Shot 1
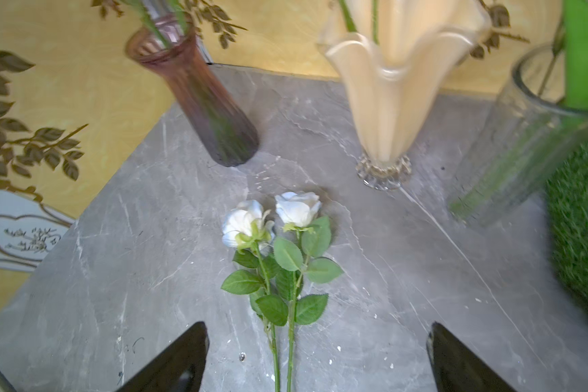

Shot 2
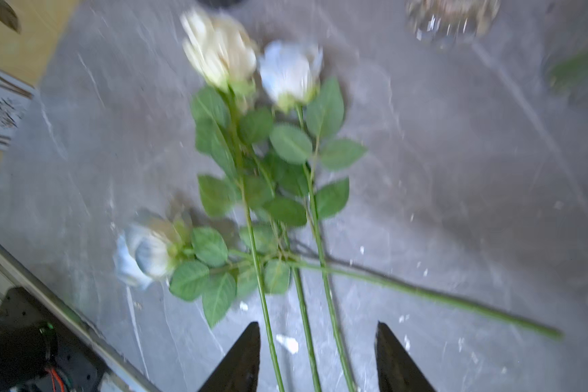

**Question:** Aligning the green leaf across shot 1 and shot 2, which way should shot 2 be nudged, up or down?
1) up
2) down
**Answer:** 2)

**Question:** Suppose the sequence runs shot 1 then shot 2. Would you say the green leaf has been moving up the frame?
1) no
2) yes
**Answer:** 2)

